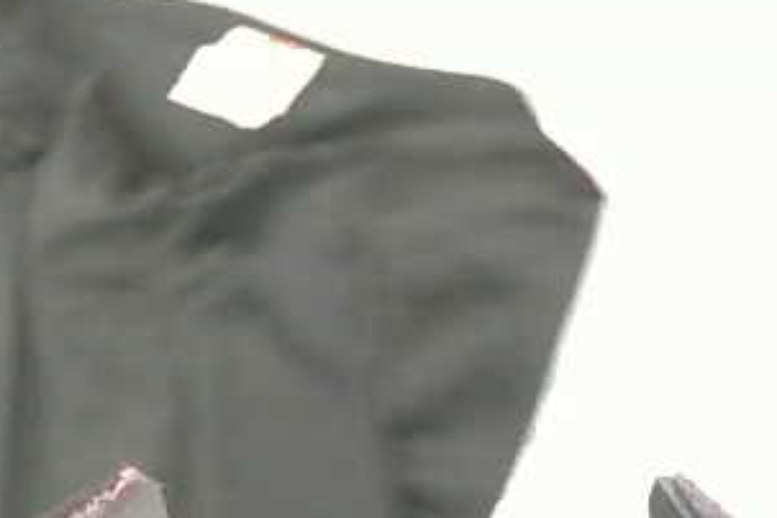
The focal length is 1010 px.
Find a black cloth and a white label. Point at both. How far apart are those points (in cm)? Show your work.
Black cloth: pixel (298, 316), depth ≈ 33.0 cm
White label: pixel (247, 75), depth ≈ 32.6 cm
Offset in the image plane ≈ 8.0 cm
Depth offset = 33.0 - 32.6 = 0.4 cm
Straight-line distance = √(offset in the image plane² + depth offset²) = √(8.0² + 0.4²) = 8.0 cm
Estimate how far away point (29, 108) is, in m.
0.340
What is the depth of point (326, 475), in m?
0.340
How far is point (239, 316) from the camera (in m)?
0.333
